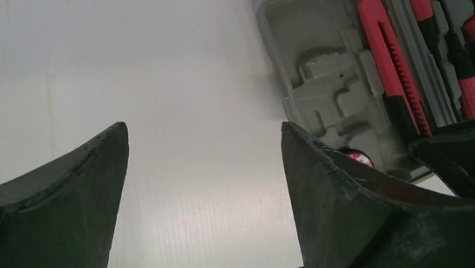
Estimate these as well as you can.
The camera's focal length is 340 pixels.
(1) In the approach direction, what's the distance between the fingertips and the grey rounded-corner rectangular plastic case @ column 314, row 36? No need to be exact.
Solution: 6 inches.
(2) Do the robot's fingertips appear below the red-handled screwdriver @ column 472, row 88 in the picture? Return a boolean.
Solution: True.
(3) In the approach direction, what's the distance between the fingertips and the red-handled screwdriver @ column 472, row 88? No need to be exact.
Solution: 5 inches.
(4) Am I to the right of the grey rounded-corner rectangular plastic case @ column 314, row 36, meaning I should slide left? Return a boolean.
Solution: False
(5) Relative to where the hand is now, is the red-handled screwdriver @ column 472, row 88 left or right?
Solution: Right.
